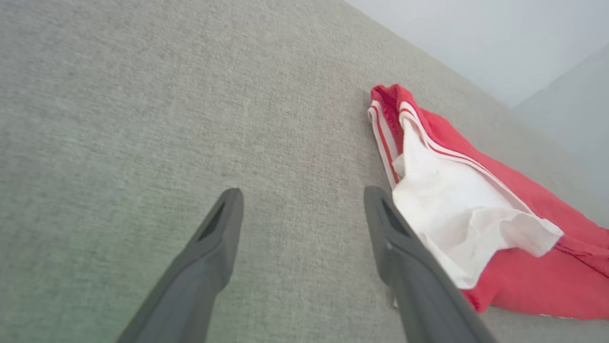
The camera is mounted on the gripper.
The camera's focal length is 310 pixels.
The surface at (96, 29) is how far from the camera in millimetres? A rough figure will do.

158 mm

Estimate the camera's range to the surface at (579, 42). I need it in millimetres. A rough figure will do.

590 mm

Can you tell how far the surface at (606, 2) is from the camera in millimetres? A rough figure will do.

516 mm

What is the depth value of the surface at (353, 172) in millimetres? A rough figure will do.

202 mm

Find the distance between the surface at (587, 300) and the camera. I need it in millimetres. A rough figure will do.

286 mm

